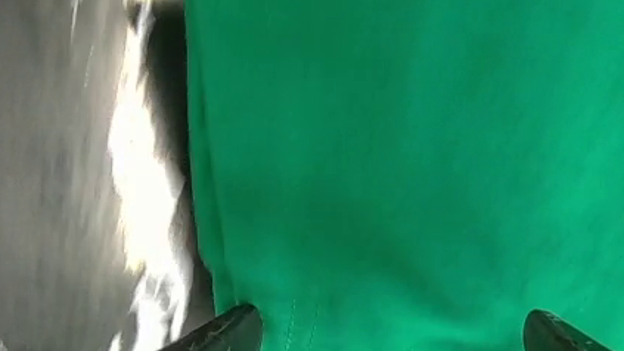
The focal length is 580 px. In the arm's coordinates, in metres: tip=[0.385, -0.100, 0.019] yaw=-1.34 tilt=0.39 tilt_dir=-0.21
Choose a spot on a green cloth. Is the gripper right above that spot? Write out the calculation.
Green cloth: pixel (481, 106)
Where the gripper would land: (386, 313)
Error right in the picture ≈ 0.022 m
Error up in the picture ≈ 0.054 m
Picture right, in the arm's axes = (cos(yaw), sin(yaw)) = (cos(-1.34), sin(-1.34)) = (0.229, -0.973)
Picture up, in the arm's axes = (-sin(yaw), cos(yaw)) = (0.973, 0.229)
Move = error right · picture right + error up · picture up = 0.022 · (0.229, -0.973) + 0.054 · (0.973, 0.229) = (0.058, -0.009) m
New position = tip + move = (0.385, -0.100) + (0.058, -0.009) = (0.443, -0.109) m
Length of the move = √(0.058² + (-0.009)²) = 0.059 m
Lined up (within 0.02 m)? 0.059 ≥ 0.02, so no
